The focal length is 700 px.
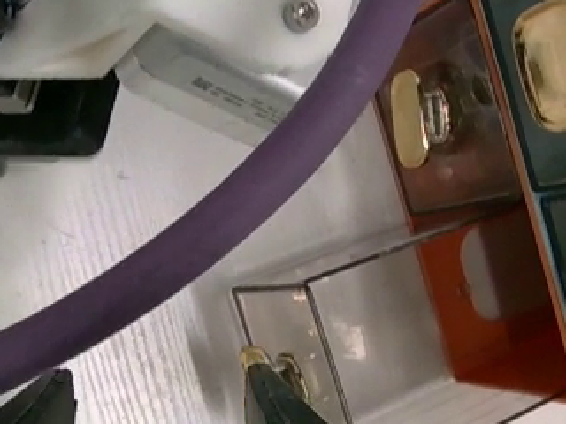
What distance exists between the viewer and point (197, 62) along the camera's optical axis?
12.2cm

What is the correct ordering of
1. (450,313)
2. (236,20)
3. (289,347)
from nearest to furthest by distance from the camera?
(236,20)
(289,347)
(450,313)

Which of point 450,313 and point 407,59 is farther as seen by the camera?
point 450,313

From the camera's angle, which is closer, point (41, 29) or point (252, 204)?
point (252, 204)

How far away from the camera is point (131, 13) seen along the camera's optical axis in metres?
0.113

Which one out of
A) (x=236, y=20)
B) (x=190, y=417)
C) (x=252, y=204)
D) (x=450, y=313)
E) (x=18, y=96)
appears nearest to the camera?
(x=252, y=204)

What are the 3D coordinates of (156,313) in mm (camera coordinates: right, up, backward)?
(-52, -41, -279)

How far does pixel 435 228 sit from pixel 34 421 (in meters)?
0.237

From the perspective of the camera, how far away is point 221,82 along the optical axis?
12.7 centimetres

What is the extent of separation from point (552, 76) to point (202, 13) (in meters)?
0.150

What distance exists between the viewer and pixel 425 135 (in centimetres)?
29.8

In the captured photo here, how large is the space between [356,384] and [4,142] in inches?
8.37

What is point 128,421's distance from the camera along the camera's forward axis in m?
0.267

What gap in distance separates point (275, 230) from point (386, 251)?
4.9 cm

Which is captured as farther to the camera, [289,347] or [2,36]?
[289,347]

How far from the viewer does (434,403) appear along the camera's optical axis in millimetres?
331

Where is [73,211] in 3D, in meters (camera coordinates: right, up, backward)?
(-0.082, 0.001, -0.268)

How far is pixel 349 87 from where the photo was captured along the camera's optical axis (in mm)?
95

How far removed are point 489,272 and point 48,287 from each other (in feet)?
0.657

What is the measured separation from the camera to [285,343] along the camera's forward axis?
25.9 cm

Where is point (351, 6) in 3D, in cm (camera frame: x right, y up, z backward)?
(1.0, 3.3, -11.9)

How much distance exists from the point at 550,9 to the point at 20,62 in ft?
0.536

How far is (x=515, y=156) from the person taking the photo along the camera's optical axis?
0.269 m
